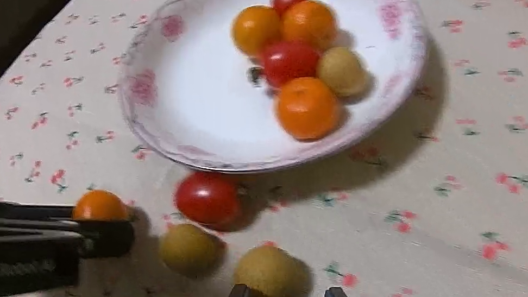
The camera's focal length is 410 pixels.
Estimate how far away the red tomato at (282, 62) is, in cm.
23.0
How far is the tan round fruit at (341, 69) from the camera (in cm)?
22.4
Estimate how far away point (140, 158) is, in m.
0.242
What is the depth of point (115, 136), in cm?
25.4
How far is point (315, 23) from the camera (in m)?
0.222
